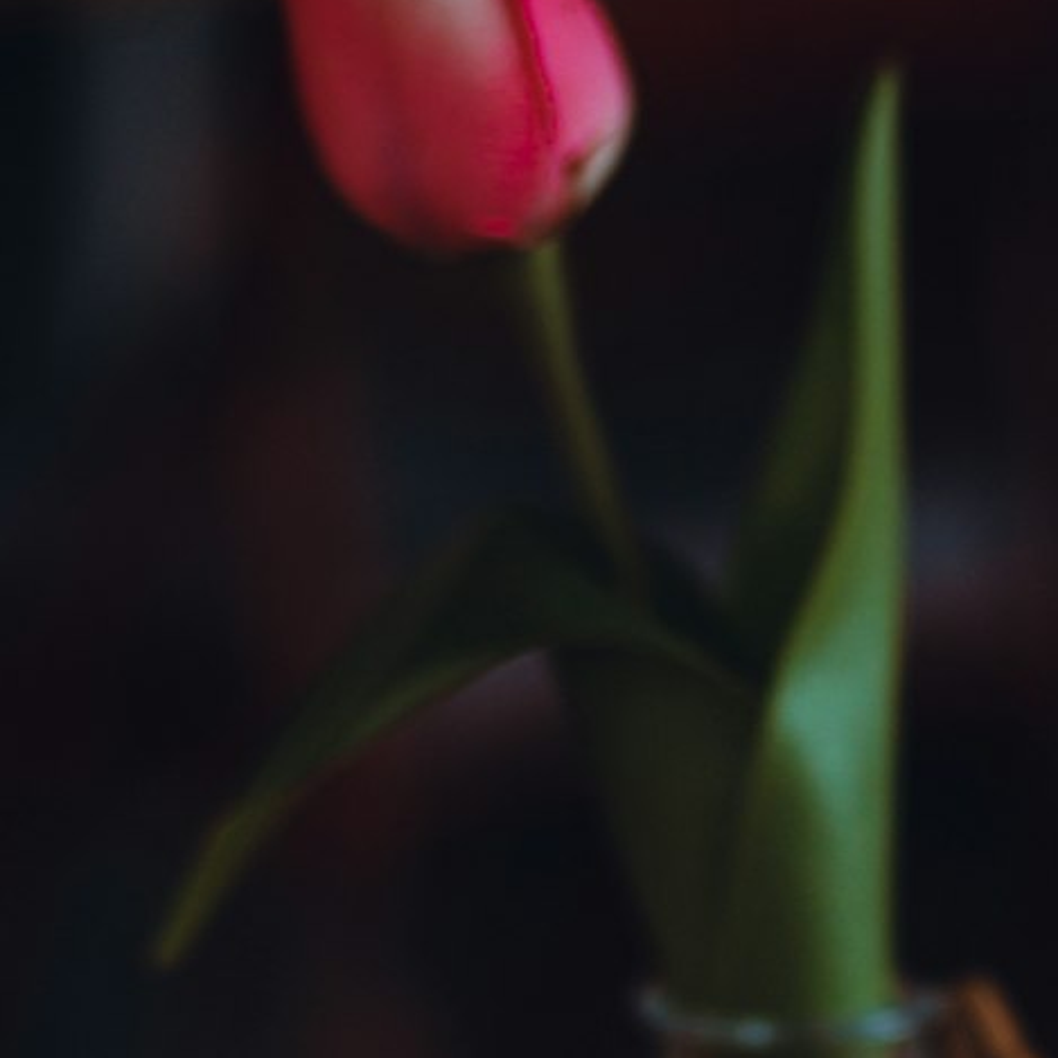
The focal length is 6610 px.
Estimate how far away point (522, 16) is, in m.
0.620
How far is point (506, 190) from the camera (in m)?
0.633
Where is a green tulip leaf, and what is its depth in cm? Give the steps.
Location: (824, 635)
Edges: (797, 1014), (885, 73)
Size in pixels = sqrt((885 - 797)^2 + (1014 - 73)^2) = 945 px
Actual size ≈ 9.4 cm
Depth = focal length * actual size / size in pixels = 6610 * 9.4 / 945 = 65.8 cm
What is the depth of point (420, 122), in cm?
62.7
